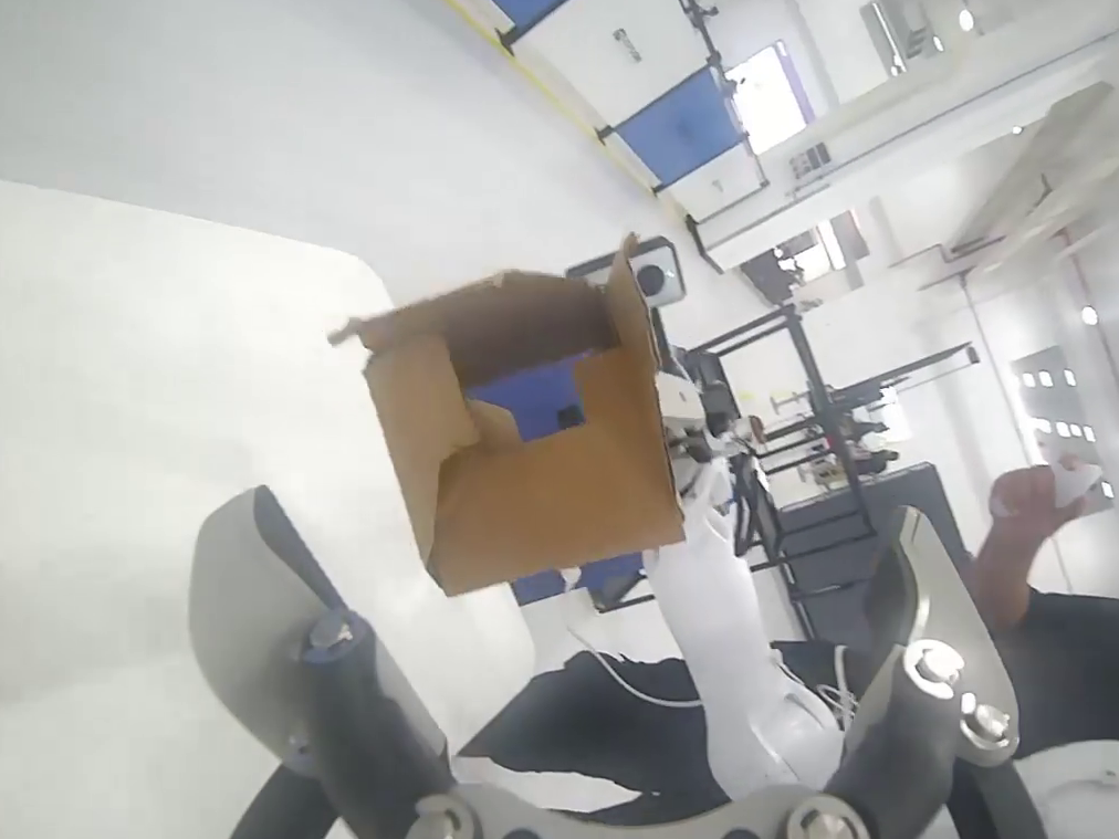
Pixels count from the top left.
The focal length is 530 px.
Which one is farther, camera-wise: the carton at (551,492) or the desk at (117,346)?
the desk
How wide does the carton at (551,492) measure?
8.6 cm
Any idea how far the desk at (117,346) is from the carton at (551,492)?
46.8 cm
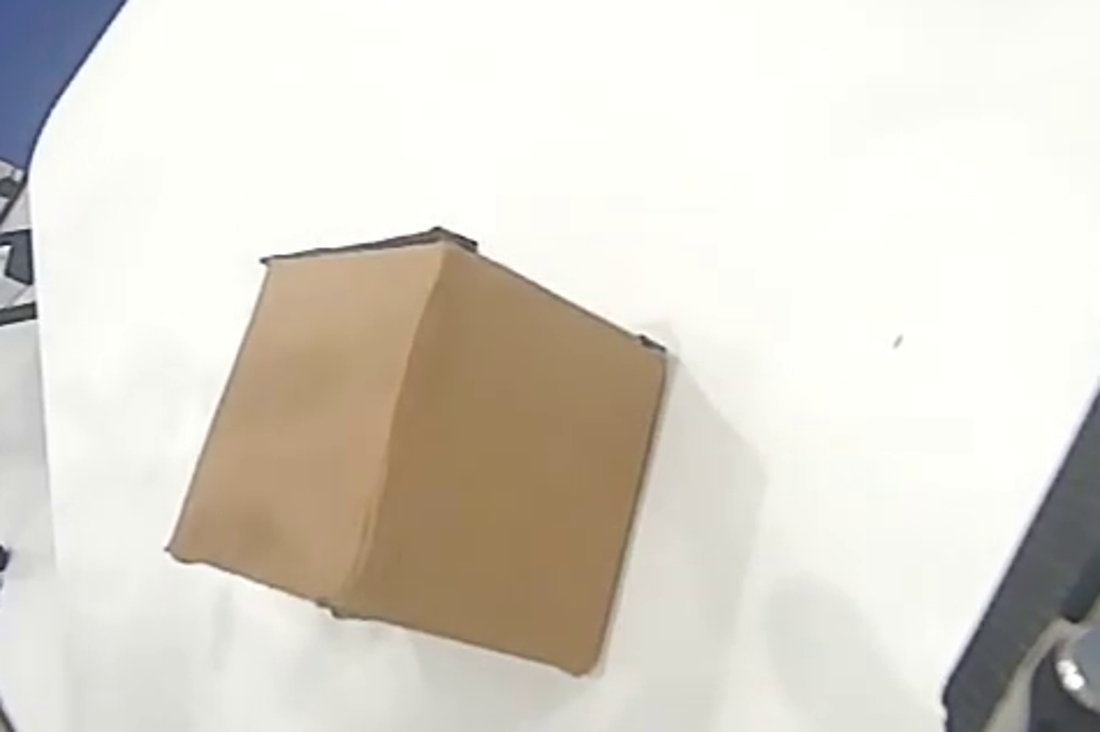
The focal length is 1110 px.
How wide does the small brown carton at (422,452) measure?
10.5 cm
